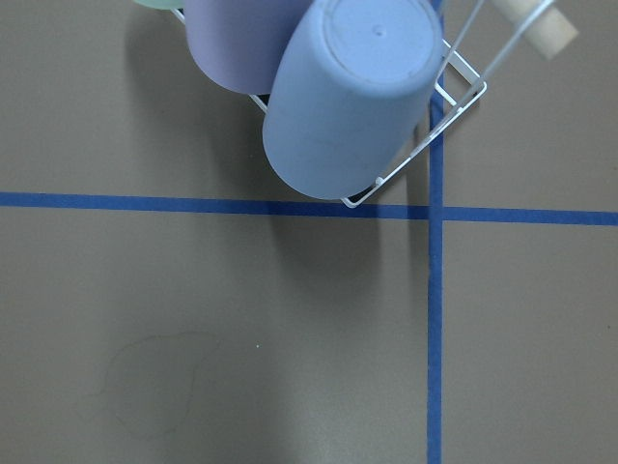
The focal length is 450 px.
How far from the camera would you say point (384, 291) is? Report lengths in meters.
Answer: 0.32 m.
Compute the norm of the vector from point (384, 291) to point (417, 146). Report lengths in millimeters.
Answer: 109 mm.
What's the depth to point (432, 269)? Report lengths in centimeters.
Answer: 32 cm.
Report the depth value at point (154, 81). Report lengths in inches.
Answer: 13 in.
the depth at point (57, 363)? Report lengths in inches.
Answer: 12 in.
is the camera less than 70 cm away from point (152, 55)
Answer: Yes.
